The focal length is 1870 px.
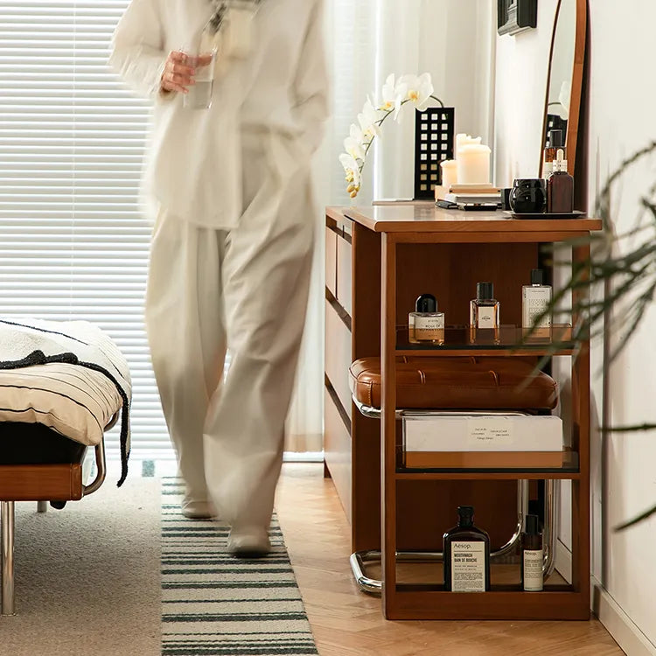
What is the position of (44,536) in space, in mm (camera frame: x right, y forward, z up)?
(-723, 4770, -531)

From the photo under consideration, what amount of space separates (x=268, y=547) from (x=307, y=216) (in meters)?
0.81

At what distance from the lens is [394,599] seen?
12.6ft

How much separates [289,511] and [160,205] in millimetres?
1132

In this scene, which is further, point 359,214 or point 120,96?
point 120,96

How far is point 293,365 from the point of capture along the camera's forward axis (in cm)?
461

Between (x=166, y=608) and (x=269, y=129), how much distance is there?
1279mm

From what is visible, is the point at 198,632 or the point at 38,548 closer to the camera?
the point at 198,632

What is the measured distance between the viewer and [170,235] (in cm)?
476

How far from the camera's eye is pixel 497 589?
3.91 metres

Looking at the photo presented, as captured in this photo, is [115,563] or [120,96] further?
[120,96]

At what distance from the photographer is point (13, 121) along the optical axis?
6.54m

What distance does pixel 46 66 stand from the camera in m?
6.53

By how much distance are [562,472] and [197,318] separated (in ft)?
4.42

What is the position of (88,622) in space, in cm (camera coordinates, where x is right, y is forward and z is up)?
(-48, 374, -59)

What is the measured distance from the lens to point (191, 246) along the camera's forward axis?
469 centimetres

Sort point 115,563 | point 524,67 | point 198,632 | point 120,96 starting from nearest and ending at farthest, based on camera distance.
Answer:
1. point 198,632
2. point 115,563
3. point 524,67
4. point 120,96

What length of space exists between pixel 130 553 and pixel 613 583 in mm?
1329

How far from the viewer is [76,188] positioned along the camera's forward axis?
6646 mm

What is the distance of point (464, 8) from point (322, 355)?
50.4 inches

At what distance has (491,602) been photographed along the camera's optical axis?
3.85 meters

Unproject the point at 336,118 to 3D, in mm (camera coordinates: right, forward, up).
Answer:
(28, 6379, 713)

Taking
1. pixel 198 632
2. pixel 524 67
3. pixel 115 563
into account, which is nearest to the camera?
pixel 198 632
